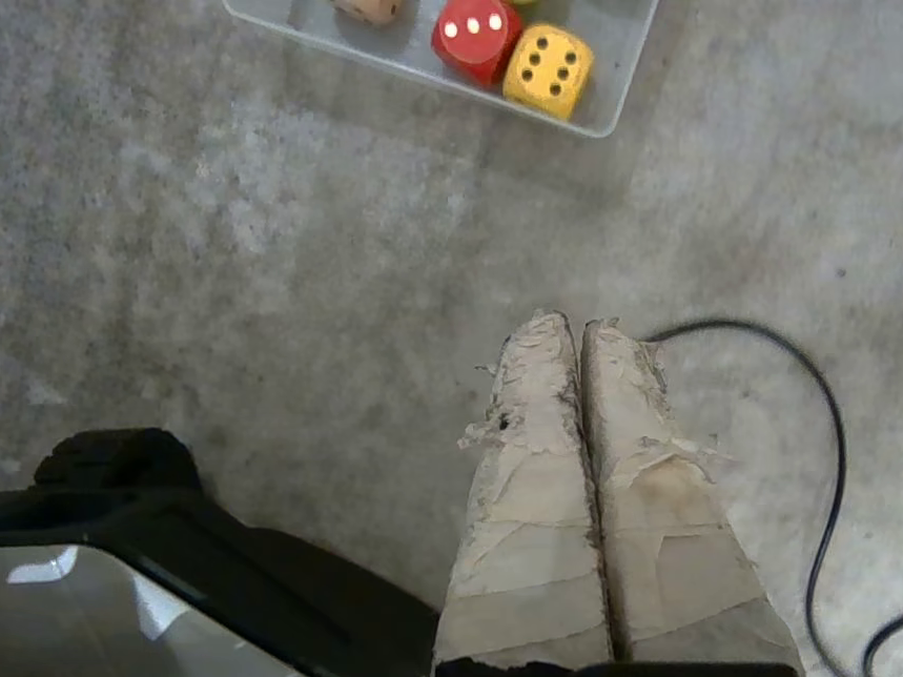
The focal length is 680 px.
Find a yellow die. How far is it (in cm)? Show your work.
Pixel: (550, 59)
Edges: (512, 55), (585, 83)
Apparent span = sqrt((585 - 512)**2 + (83 - 55)**2) = 78 px
True span ~ 5.1 cm
Depth = focal length * true span / apparent span = 680 * 5.1 / 78 = 44.5 cm
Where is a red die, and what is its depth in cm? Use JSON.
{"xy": [475, 35], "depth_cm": 43.4}
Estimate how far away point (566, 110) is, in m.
0.448
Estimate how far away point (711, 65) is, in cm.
48.1
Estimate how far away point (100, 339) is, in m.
0.538
